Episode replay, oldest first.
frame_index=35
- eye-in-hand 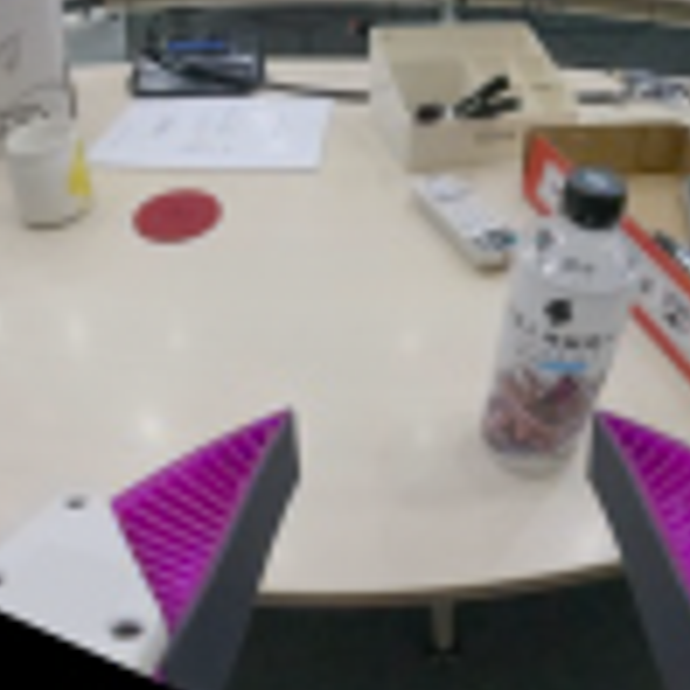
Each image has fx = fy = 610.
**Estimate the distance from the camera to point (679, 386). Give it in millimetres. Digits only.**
382

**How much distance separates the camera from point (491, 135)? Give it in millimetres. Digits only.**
610

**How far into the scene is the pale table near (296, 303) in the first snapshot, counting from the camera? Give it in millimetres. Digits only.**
464

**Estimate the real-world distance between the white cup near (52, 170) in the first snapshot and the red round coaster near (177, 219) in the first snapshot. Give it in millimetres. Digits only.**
131

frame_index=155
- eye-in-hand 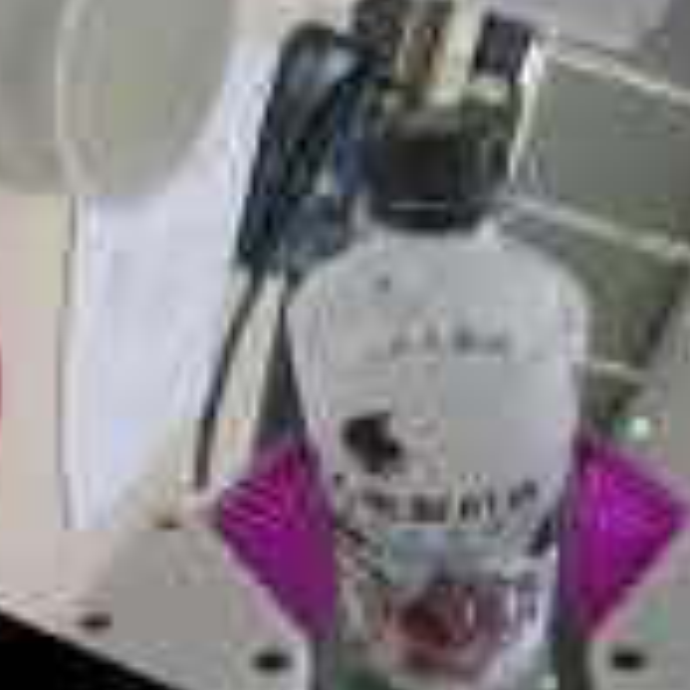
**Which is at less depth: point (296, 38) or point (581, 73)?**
point (296, 38)

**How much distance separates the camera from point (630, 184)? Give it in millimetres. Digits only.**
4858

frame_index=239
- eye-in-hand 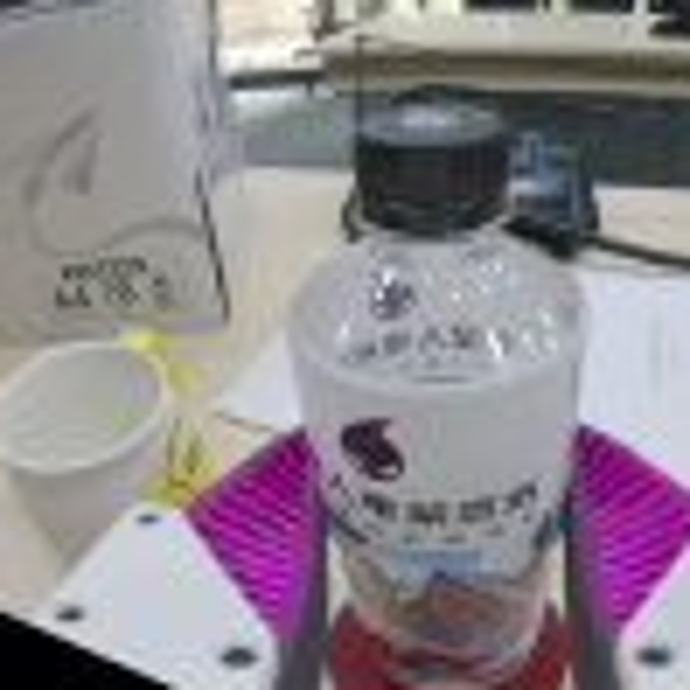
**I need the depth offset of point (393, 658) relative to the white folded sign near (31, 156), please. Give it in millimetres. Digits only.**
-148

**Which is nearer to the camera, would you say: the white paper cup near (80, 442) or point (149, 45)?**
white paper cup near (80, 442)

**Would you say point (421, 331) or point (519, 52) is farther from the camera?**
point (519, 52)

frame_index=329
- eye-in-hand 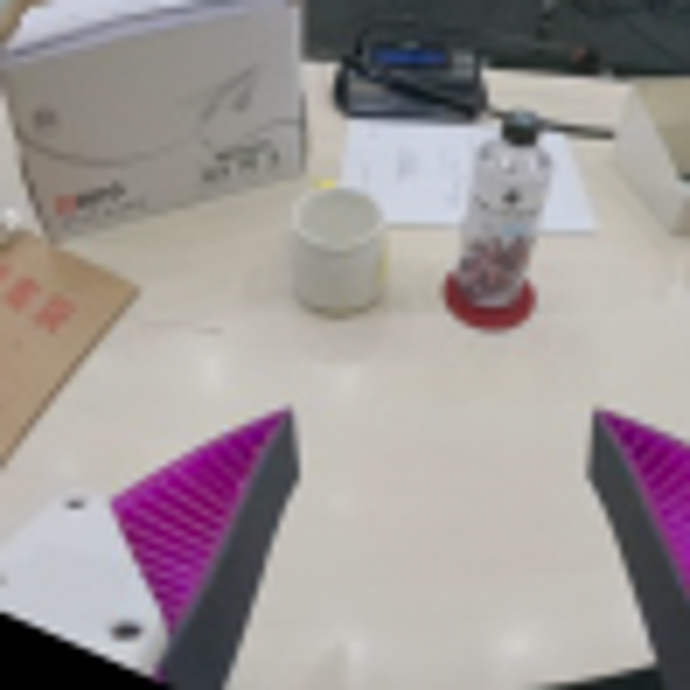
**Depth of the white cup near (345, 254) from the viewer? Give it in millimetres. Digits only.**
507

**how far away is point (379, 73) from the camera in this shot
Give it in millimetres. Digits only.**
778

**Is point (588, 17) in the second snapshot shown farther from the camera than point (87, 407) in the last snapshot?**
no

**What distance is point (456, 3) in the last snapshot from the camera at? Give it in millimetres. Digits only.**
1887

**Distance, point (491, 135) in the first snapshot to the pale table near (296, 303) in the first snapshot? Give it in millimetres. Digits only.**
308

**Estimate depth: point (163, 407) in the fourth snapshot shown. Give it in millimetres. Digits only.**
504

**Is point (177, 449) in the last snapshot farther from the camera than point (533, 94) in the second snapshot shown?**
no

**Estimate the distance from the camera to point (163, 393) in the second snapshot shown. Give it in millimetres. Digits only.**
424

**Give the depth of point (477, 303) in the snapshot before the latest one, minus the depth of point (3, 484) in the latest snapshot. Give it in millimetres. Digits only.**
-334

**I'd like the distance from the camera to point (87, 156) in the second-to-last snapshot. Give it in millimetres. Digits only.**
334

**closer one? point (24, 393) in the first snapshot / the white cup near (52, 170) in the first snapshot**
point (24, 393) in the first snapshot

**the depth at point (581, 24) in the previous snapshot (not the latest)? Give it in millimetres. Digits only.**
1734

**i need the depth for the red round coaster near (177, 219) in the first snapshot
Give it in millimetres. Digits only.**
549

